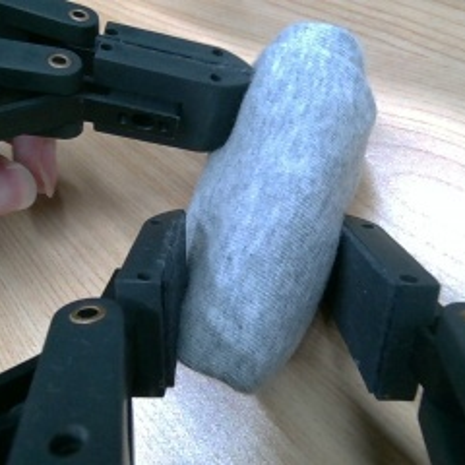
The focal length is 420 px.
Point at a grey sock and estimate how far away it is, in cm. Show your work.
Position in the image: (281, 175)
Endpoints: (213, 377), (330, 25)
Size in pixels = √((330 − 213)² + (377 − 25)²) = 371 px
Physical size ≈ 7.4 cm
Depth = focal length × physical size ÷ size in pixels = 420 × 7.4 ÷ 371 = 8.4 cm
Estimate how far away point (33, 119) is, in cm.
9.6
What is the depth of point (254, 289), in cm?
7.8
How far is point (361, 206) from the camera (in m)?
0.119
